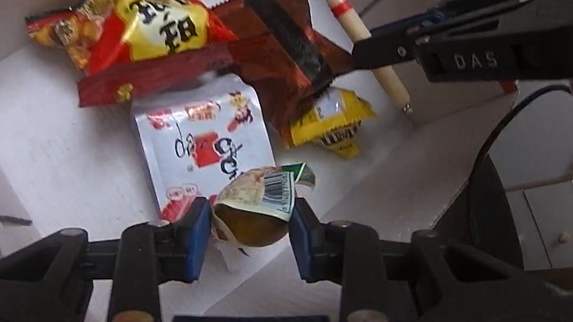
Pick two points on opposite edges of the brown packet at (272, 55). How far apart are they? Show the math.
Physical size ≈ 5.3 cm
Edge pixels: (239, 75), (314, 30)
Size in the image = √((314 − 239)² + (75 − 30)²) = 87 px
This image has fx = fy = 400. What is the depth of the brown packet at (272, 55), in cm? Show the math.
Distance from the camera = focal length × physical size ÷ size in the image = 400 × 5.3 ÷ 87 = 24.4 cm
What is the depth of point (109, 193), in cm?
22.1
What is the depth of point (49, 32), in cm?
20.1
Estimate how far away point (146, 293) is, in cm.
6.9
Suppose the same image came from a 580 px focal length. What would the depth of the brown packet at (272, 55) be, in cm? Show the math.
Distance from the camera = focal length × physical size ÷ size in the image = 580 × 5.3 ÷ 87 = 35.3 cm
